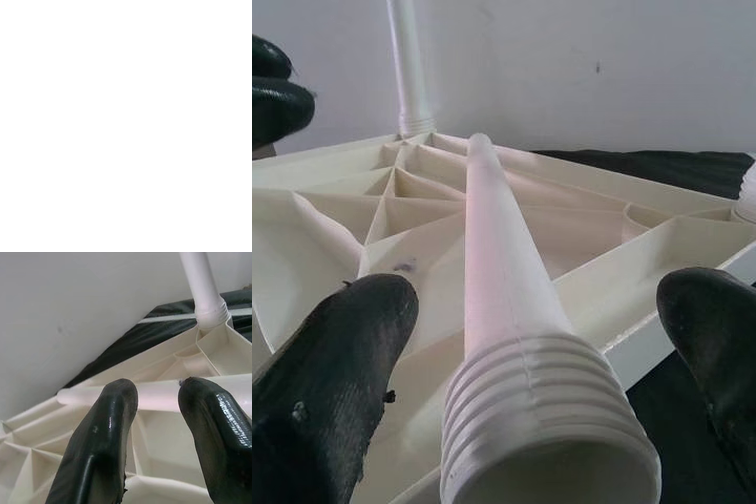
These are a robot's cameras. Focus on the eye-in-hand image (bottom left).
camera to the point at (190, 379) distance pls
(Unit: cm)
I'd estimate 9.4 centimetres.
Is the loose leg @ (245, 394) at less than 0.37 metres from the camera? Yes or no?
yes
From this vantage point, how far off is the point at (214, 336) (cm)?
It's about 32.9 centimetres away.
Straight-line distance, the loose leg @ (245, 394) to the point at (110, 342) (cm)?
Just about 49.3 centimetres.
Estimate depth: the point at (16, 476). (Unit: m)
About 0.318 metres.
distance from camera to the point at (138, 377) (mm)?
Estimated at 349 millimetres.
